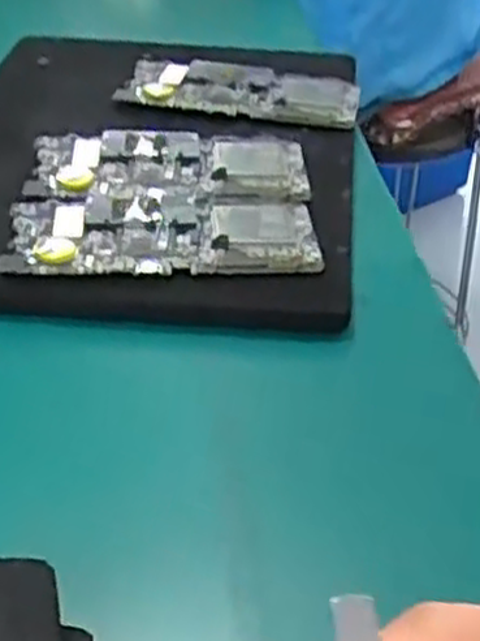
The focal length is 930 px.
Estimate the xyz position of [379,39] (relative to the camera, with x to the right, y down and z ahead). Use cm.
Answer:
(15.7, -31.3, 106.8)

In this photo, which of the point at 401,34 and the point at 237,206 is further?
the point at 401,34

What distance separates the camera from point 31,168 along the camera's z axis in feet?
1.731

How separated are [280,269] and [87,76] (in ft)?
0.800

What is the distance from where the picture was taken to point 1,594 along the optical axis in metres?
0.238

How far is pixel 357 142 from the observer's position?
593 mm

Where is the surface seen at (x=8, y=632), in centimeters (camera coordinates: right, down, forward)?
(-5.7, 7.7, 22.9)

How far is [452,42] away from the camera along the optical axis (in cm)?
113.7

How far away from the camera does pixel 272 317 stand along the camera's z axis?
0.435 metres

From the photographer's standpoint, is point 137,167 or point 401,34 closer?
point 137,167

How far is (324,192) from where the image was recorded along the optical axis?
52.5 cm

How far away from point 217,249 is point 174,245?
2.3 cm

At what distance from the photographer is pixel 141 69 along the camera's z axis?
623 millimetres

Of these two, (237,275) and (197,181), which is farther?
(197,181)

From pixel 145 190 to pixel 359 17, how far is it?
2.041ft

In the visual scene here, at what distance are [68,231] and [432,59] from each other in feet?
2.574

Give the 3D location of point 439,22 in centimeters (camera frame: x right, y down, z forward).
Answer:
(23.5, -34.8, 111.6)

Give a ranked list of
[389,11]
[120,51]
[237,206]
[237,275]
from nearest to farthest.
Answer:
[237,275]
[237,206]
[120,51]
[389,11]

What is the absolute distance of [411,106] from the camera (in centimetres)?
117.7

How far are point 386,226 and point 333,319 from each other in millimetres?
111

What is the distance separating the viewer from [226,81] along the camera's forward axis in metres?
0.621

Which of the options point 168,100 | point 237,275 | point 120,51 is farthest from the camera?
point 120,51

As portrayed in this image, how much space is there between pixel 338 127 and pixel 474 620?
41.8 centimetres
